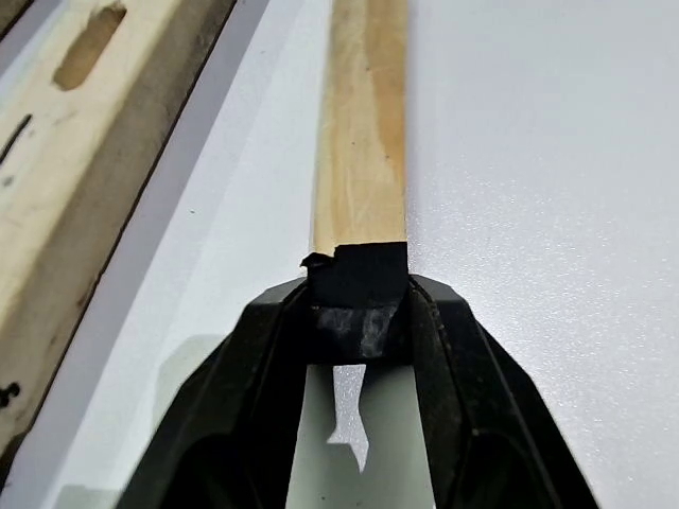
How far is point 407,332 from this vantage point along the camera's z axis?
0.090 meters

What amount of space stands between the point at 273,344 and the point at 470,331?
0.041 metres

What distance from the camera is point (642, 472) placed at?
0.085 meters

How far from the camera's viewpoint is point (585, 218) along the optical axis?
0.111 m

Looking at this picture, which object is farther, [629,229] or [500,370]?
[629,229]

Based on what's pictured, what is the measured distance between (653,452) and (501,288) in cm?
5.9

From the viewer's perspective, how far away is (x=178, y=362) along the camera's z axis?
0.363 feet

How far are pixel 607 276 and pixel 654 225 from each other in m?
0.027

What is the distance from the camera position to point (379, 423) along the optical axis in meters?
0.095

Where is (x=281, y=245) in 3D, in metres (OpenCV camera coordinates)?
(-0.026, -0.009, 0.122)

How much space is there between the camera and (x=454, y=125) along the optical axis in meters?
0.127

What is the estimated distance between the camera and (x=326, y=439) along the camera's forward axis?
9.5 cm

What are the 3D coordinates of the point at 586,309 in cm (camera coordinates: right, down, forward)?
(7.4, 1.2, 10.1)

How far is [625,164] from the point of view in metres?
0.116

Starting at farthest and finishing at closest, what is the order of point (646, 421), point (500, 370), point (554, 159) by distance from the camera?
point (554, 159) > point (646, 421) > point (500, 370)

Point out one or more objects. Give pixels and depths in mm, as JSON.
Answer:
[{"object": "short pale wooden crossbar", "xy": [361, 139], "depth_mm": 112}, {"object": "white worktop", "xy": [530, 159], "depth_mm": 119}]

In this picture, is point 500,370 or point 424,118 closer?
point 500,370

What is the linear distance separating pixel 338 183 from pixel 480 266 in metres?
0.055
